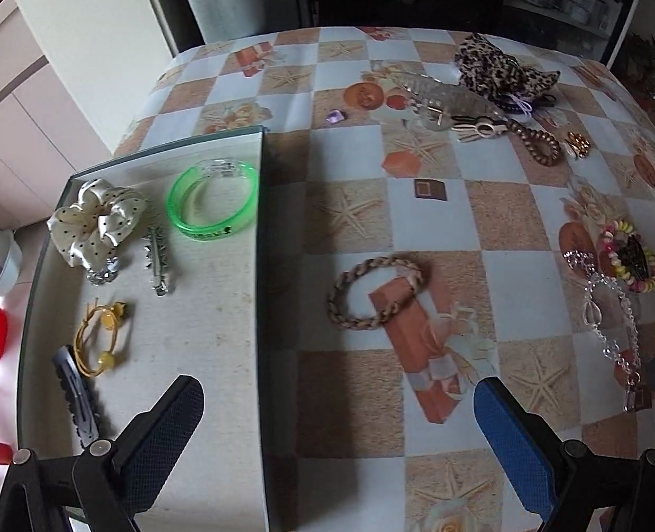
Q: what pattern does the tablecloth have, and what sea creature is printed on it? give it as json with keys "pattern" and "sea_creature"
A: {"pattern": "checkered", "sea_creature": "starfish"}
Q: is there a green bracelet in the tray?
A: yes, there's a bright green bracelet near the top of the tray.
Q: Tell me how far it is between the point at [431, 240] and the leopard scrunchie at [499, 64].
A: about 22.5 centimetres
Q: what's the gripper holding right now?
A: nothing, it's open and empty
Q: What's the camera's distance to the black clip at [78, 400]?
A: about 17.4 centimetres
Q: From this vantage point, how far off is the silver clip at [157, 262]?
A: about 21.6 centimetres
